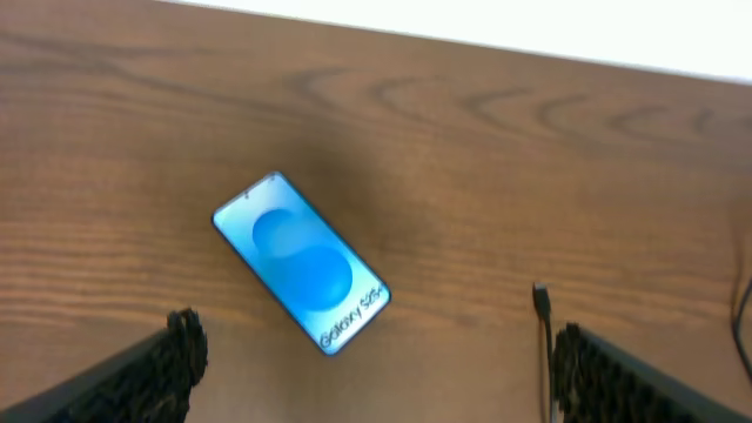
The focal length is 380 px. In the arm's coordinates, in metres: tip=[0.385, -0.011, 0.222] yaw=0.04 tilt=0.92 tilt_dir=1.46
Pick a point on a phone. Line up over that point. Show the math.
Phone: at (333, 294)
Going straight down, the gripper lands at: (318, 380)
Gap right in the picture ~ 0.007 m
Gap up in the picture ~ 0.066 m
Picture right, in the arm's axes = (cos(yaw), sin(yaw)) = (cos(0.04), sin(0.04)) = (0.999, 0.040)
Picture up, in the arm's axes = (-sin(yaw), cos(yaw)) = (-0.040, 0.999)
Move = gap right * picture right + gap up * picture up = 0.007 * (0.999, 0.040) + 0.066 * (-0.040, 0.999) = (0.004, 0.066) m
Goal = tip + move = (0.385, -0.011) + (0.004, 0.066) = (0.389, 0.055) m
Distance to move = sqrt(0.004**2 + 0.066**2) = 0.066 m
Lined up before the move (within 0.02 m)? 0.066 >= 0.02, so no
